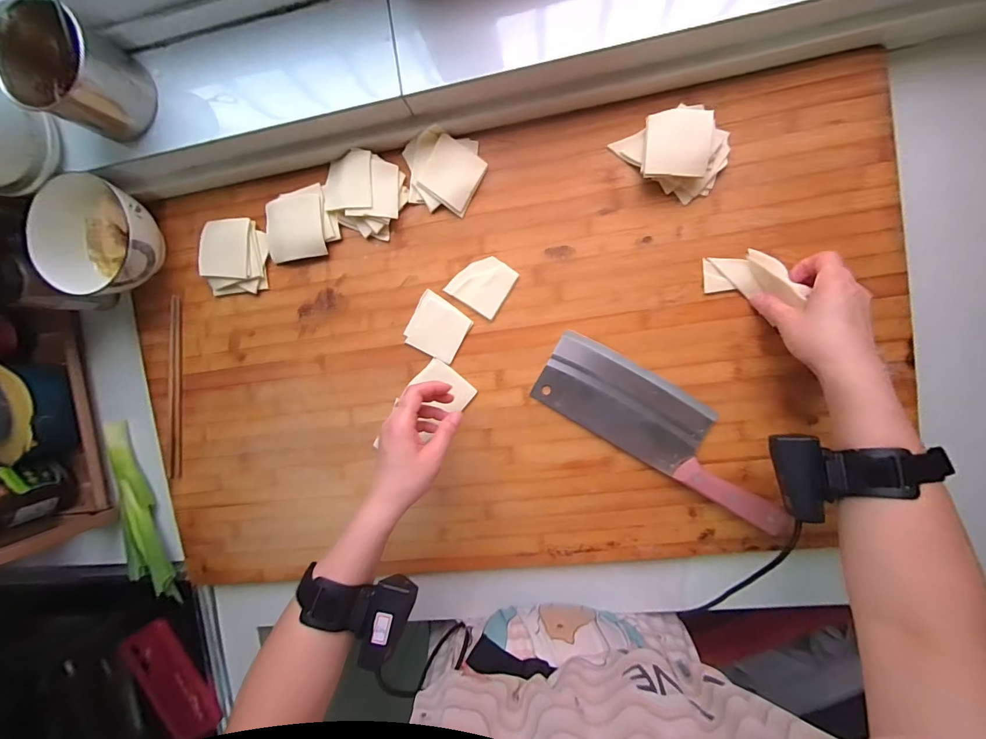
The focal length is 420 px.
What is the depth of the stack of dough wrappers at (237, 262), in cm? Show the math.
Opposite edges: (233, 218), (233, 294)
True span ≈ 9.0 cm
Apparent span = 294 − 218 = 76 px
Distance from the camera = focal length × true span ÷ apparent span = 420 × 9.0 ÷ 76 = 49.7 cm
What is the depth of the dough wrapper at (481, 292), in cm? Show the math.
Opposite edges: (451, 279), (499, 310)
True span ≈ 6.3 cm
Apparent span = √((499 − 451)² + (310 − 279)²) = 57 px
Distance from the camera = focal length × true span ÷ apparent span = 420 × 6.3 ÷ 57 = 46.4 cm
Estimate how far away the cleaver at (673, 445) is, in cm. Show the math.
Opposite edges: (539, 375), (792, 520)
True span ≈ 30.9 cm
Apparent span = √((792 − 539)² + (520 − 375)²) = 292 px
Distance from the camera = focal length × true span ÷ apparent span = 420 × 30.9 ÷ 292 = 44.4 cm
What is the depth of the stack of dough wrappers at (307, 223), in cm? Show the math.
Opposite edges: (268, 248), (337, 226)
True span ≈ 8.3 cm
Apparent span = √((337 − 268)² + (248 − 226)²) = 72 px
Distance from the camera = focal length × true span ÷ apparent span = 420 × 8.3 ÷ 72 = 48.4 cm
